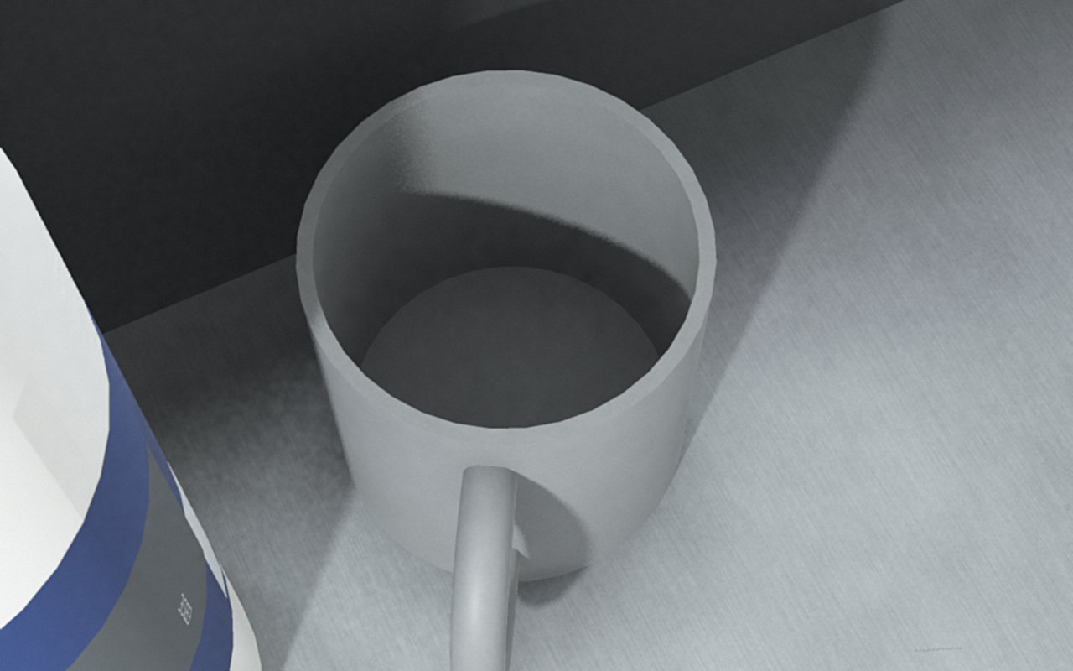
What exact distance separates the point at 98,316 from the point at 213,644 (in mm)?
109

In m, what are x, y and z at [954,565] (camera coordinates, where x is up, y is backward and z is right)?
(-0.049, -0.393, 0.089)

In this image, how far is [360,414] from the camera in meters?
0.33

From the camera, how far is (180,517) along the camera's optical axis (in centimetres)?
29.7

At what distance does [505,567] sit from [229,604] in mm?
58

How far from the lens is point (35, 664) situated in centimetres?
25.0

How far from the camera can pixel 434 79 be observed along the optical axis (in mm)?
386

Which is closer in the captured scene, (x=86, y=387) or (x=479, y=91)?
(x=86, y=387)

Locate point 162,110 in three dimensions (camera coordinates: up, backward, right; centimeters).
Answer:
(4.3, -35.2, -7.2)

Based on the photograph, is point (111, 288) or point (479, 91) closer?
point (479, 91)

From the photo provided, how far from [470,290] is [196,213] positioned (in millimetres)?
65

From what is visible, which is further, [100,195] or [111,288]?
[111,288]

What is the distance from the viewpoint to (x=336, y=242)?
0.35 metres

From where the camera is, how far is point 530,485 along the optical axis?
0.34 meters

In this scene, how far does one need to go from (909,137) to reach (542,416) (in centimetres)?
11.4

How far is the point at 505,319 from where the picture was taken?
41.2 cm

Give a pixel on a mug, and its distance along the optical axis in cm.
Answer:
(507, 320), 41.2 cm

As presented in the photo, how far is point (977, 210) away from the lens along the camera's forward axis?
42.8 cm
